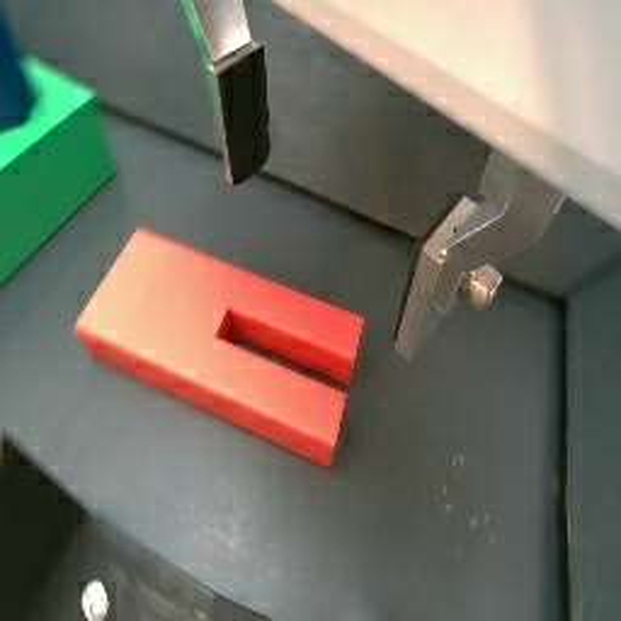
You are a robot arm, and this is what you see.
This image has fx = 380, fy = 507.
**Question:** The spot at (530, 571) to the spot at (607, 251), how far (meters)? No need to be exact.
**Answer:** 0.16 m

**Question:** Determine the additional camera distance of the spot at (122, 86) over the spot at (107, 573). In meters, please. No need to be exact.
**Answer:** 0.16 m

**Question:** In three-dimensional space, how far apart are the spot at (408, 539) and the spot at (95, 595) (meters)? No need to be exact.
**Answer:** 0.14 m

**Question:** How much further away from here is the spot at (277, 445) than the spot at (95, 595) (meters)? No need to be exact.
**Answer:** 0.05 m

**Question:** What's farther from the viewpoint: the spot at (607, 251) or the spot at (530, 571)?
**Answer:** the spot at (607, 251)

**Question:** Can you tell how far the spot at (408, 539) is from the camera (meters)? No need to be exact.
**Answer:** 0.19 m

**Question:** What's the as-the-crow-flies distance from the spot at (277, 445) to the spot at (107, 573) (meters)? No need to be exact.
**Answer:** 0.09 m

